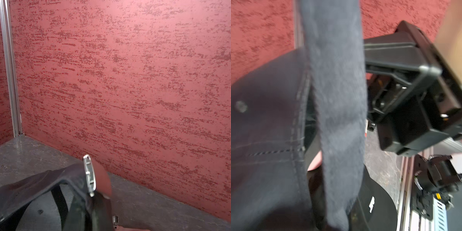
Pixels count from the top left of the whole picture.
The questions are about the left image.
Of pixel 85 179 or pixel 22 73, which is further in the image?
pixel 22 73

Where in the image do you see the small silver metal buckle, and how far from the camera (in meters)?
[89,175], 0.083 meters

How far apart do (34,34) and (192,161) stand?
754 millimetres

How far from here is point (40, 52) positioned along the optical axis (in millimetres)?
590

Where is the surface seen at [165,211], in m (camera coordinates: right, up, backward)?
(0.158, -0.295, -0.536)

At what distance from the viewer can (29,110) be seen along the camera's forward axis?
0.729m

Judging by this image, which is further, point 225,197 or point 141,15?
point 225,197

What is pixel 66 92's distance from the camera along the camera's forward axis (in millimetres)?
607

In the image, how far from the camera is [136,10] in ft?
1.419

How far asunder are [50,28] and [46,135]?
486 mm

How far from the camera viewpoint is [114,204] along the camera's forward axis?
0.516 metres

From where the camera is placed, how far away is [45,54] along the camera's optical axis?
583 mm

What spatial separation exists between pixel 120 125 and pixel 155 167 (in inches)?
7.36

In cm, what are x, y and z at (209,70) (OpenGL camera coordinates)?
(24.2, 11.2, -43.2)

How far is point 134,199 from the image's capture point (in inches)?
21.74

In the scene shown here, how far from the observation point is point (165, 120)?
1.670ft

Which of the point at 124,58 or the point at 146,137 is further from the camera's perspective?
the point at 146,137

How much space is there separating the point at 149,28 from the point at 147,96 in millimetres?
189
